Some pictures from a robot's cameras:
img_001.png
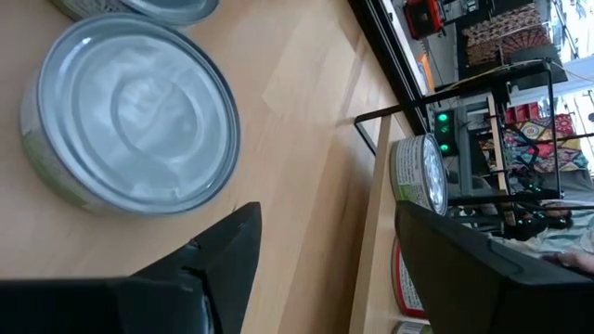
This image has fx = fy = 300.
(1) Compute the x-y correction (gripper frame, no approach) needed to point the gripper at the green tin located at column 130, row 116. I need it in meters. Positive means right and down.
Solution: [-0.077, -0.032]
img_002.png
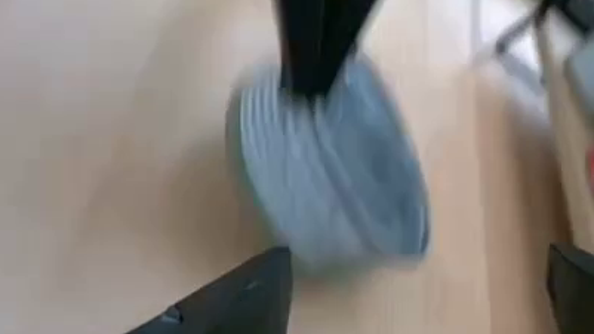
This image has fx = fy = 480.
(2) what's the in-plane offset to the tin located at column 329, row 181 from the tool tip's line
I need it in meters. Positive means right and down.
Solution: [-0.023, -0.005]
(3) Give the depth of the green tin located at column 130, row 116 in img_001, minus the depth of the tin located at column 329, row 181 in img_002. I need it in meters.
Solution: -0.029
